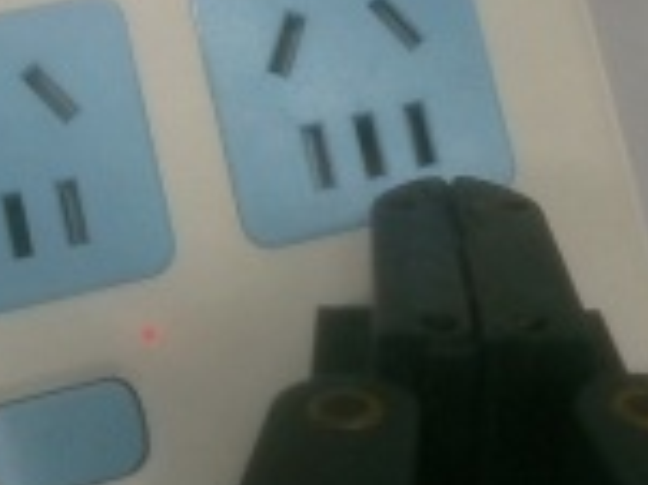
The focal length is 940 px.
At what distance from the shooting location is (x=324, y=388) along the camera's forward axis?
0.07 meters

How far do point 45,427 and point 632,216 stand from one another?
0.245 feet

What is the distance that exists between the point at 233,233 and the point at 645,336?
52 millimetres

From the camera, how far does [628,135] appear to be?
14.7 cm

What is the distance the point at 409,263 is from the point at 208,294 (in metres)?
0.03

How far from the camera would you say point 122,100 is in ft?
0.36

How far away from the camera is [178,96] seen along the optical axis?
11.2 cm

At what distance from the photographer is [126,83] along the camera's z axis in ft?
0.36

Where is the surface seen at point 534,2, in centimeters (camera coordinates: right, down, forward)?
(2.7, -3.1, 11.6)

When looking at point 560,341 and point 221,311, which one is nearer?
point 560,341

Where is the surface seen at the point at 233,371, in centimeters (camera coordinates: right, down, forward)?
(-1.0, 1.5, 11.0)

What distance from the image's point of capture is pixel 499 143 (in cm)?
11.4

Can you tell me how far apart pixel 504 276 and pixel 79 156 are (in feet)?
0.18

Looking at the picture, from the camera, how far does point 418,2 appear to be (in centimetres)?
11.5

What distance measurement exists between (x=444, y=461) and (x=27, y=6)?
72mm

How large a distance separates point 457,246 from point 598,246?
0.116ft

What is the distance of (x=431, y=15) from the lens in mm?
115

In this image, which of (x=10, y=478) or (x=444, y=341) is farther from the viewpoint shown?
(x=10, y=478)

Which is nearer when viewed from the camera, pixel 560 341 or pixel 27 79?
pixel 560 341

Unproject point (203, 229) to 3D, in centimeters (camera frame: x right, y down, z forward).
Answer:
(-1.4, -0.2, 11.1)

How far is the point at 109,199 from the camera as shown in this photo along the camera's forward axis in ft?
0.36
